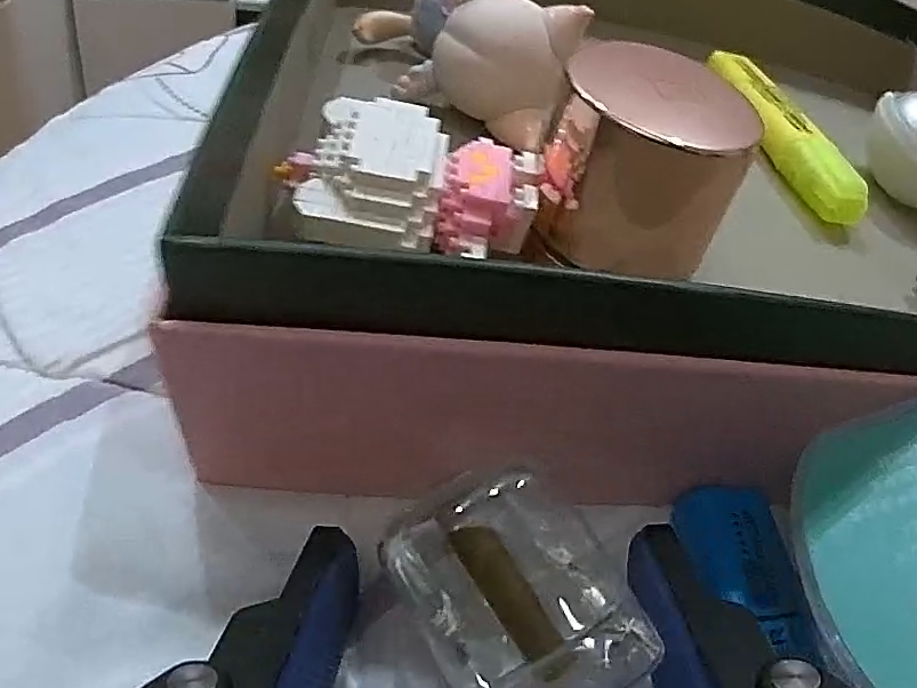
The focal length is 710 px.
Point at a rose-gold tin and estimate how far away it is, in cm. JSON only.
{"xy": [651, 145], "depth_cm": 13.0}
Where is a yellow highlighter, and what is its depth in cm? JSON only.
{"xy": [803, 156], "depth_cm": 21.3}
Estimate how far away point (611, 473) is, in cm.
13.0
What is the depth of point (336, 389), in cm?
10.5
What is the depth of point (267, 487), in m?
0.125
